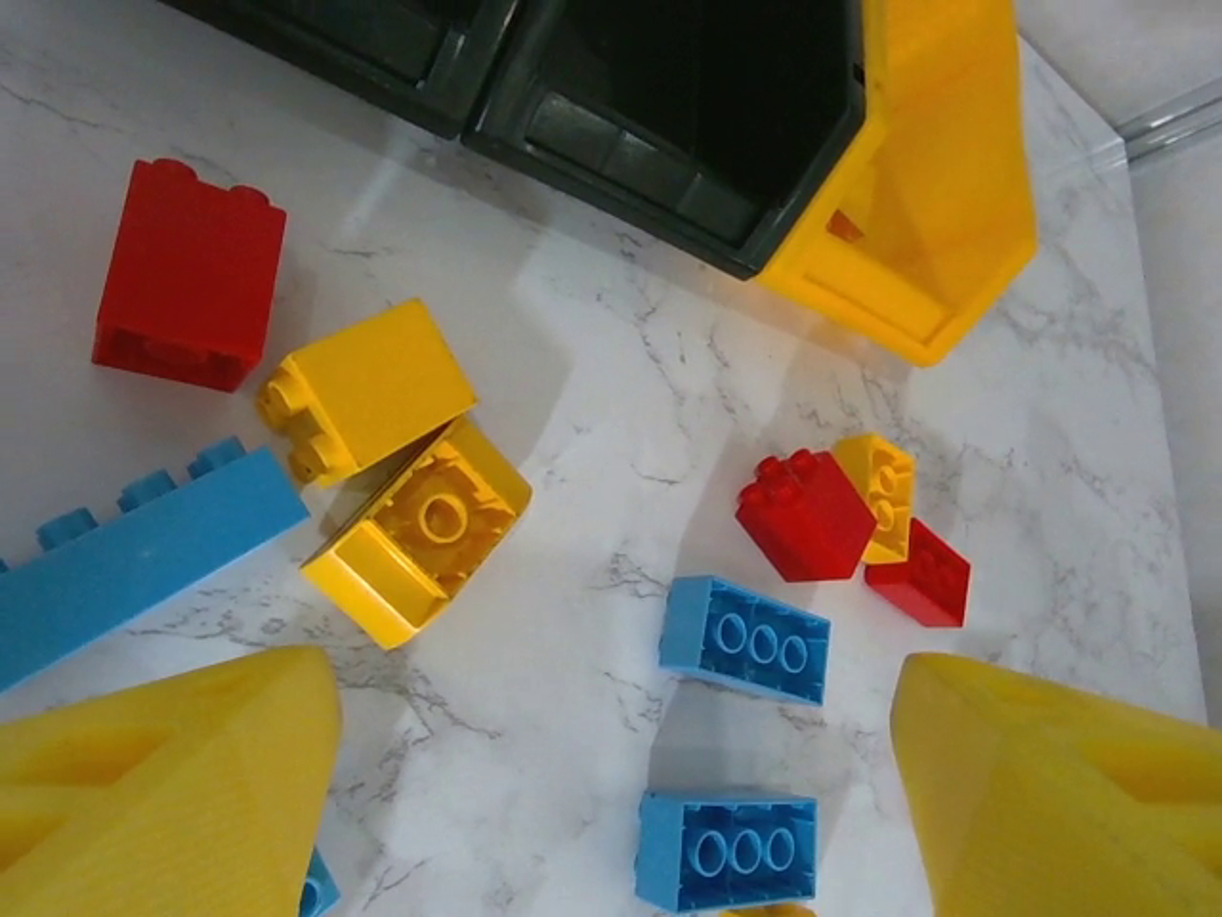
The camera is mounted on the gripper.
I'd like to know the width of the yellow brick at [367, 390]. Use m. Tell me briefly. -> In reality, the yellow brick at [367, 390] is 0.031 metres wide.
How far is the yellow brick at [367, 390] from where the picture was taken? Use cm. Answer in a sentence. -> Measured from the camera, the yellow brick at [367, 390] is 18.2 centimetres away.
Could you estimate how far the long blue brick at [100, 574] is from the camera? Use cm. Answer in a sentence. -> The long blue brick at [100, 574] has a depth from the camera of 14.3 centimetres.
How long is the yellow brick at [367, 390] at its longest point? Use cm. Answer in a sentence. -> At its longest, the yellow brick at [367, 390] measures roughly 4.6 centimetres.
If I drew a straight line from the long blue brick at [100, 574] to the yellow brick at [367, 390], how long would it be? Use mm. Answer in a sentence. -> distance from the long blue brick at [100, 574] to the yellow brick at [367, 390] is roughly 67 millimetres
